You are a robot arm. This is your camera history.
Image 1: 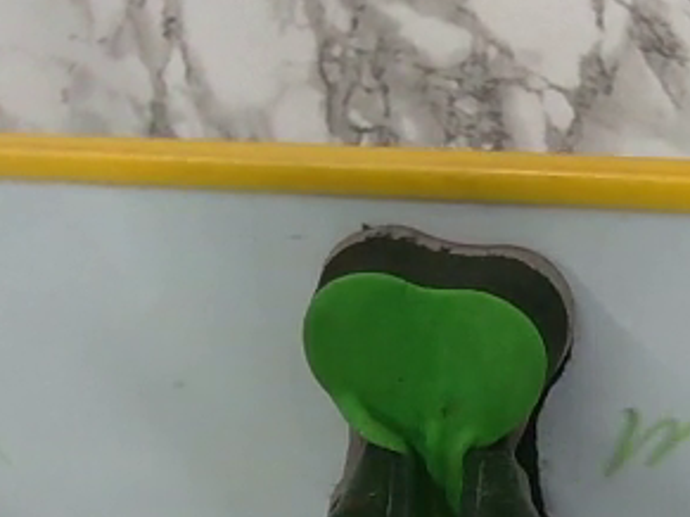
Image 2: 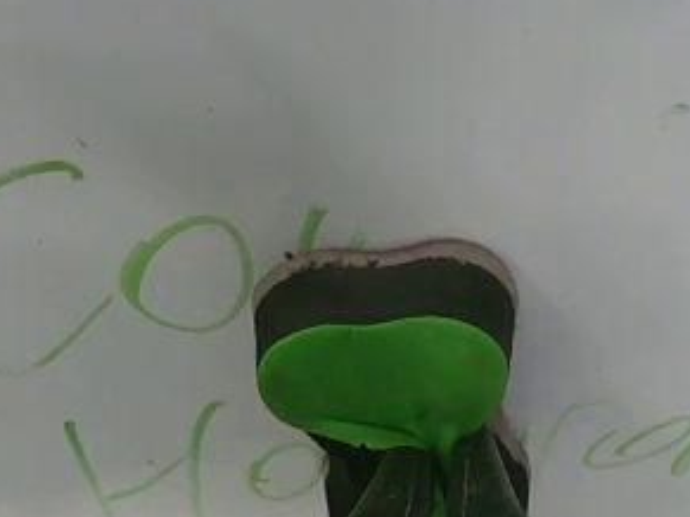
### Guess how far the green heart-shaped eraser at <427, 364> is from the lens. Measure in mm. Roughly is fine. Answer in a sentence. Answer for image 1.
Seen from the camera, the green heart-shaped eraser at <427, 364> lies at a depth of 126mm.

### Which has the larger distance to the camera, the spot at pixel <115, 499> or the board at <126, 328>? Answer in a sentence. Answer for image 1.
Depth comparison of the spot at pixel <115, 499> and the board at <126, 328>: the farther is the spot at pixel <115, 499>.

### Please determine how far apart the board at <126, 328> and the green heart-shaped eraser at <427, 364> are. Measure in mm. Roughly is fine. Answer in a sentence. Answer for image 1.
The actual distance between the board at <126, 328> and the green heart-shaped eraser at <427, 364> is close to 66mm.

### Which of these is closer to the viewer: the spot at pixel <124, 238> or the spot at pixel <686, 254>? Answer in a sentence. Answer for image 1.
Of the spot at pixel <124, 238> and the spot at pixel <686, 254>, nearest the camera position is the spot at pixel <686, 254>.

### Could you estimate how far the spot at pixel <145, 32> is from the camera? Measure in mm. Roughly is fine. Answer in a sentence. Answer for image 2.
The z-distance from the camera to the spot at pixel <145, 32> is 113mm.

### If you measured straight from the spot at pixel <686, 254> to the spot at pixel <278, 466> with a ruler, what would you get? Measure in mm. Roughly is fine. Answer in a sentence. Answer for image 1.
From the spot at pixel <686, 254> to the spot at pixel <278, 466> it is 89mm.

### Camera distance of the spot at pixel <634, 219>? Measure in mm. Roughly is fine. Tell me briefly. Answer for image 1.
The scene depth at the spot at pixel <634, 219> is 130mm.

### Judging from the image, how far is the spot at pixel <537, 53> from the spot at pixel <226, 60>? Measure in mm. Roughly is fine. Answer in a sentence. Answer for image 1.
The direct distance between the spot at pixel <537, 53> and the spot at pixel <226, 60> works out to 128mm.

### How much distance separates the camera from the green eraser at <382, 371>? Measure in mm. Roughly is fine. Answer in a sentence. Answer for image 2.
Along the camera's viewing axis, the green eraser at <382, 371> is 130mm out.

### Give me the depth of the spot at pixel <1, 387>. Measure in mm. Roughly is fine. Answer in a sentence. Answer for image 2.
The camera sees the spot at pixel <1, 387> at a depth of 173mm.

